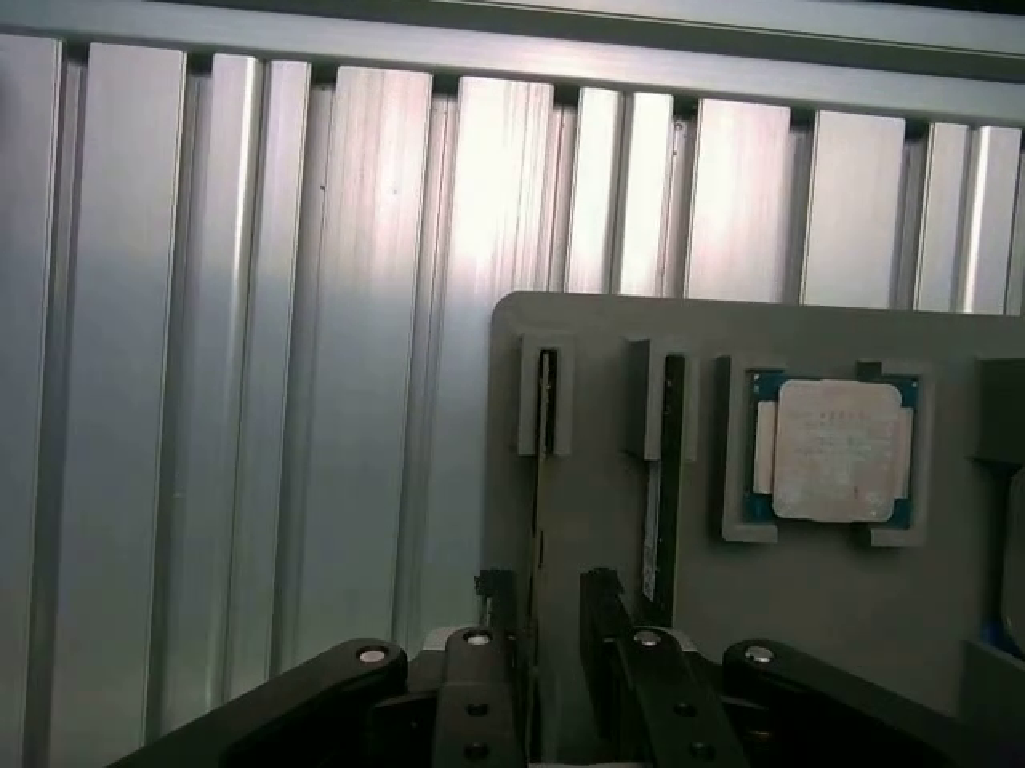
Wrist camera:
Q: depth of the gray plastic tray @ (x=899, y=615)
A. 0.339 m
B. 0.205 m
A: B
